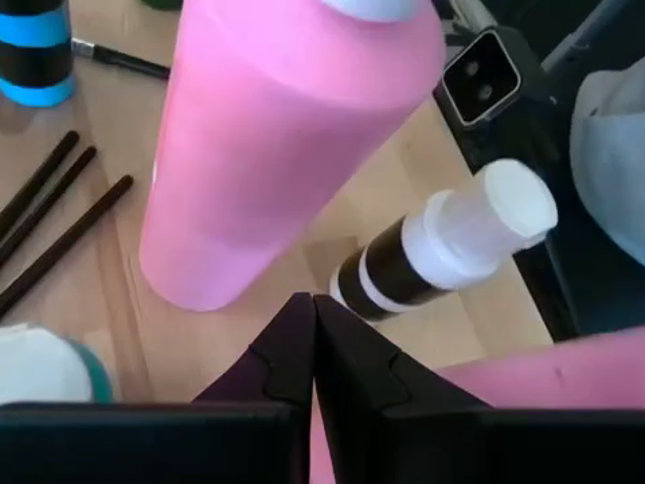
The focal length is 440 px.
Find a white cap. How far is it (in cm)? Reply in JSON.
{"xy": [499, 213], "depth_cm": 12.6}
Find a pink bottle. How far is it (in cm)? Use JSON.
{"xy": [304, 74], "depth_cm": 7.3}
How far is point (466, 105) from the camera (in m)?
0.271
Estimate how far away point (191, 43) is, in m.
0.082
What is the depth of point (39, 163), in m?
0.189
